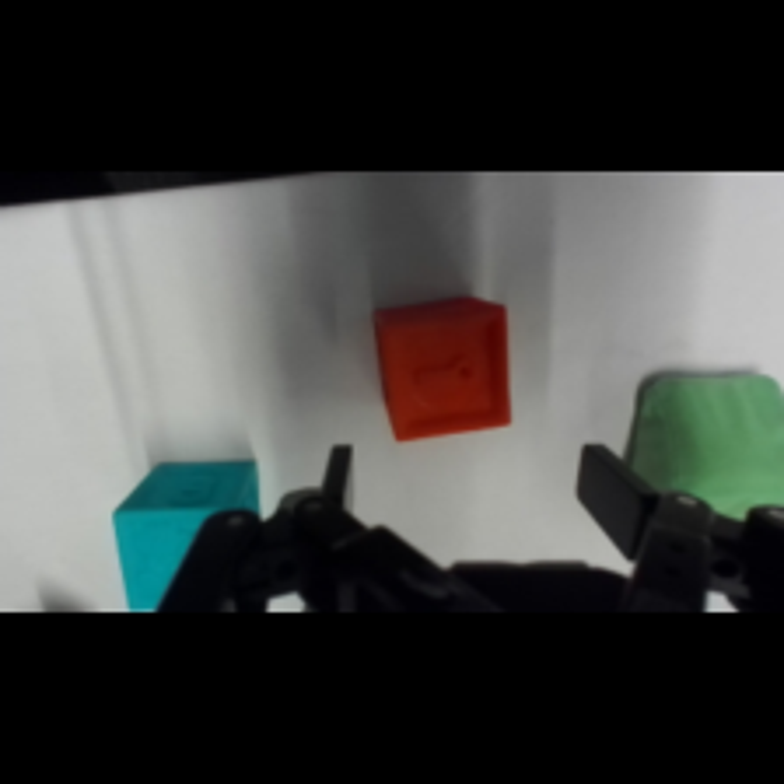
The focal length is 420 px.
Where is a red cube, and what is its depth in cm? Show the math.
Location: (446, 365)
Opposite edges: (384, 376), (506, 358)
Apparent size = √((506 - 384)² + (376 - 358)²) = 123 px
True size ≈ 5.5 cm
Distance = focal length × true size / apparent size = 420 × 5.5 / 123 = 18.8 cm
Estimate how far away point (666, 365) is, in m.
0.252
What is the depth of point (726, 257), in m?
0.238
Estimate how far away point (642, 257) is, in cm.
23.4
